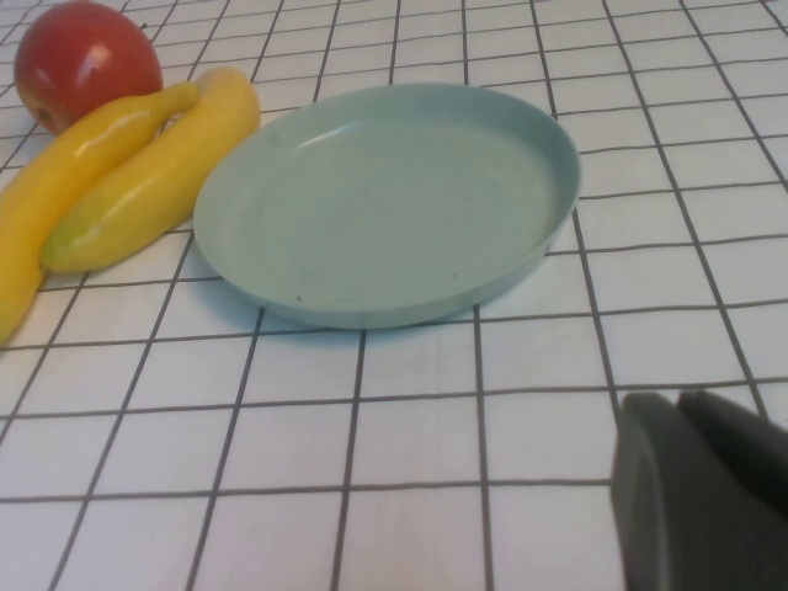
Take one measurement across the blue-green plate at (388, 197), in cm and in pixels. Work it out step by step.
True size ≈ 18.4 cm
Opposite edges: (196, 239), (581, 175)
Size in pixels = √((581 − 196)² + (239 − 175)²) = 390 px
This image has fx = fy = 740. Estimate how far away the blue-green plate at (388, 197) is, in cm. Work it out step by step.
Distance = focal length × true size / size in pixels = 740 × 18.4 / 390 = 34.9 cm
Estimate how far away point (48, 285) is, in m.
0.366
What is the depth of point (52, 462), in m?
0.286
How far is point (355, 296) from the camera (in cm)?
32.9
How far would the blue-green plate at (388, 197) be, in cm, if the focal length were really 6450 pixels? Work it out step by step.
Distance = focal length × true size / size in pixels = 6450 × 18.4 / 390 = 304.3 cm
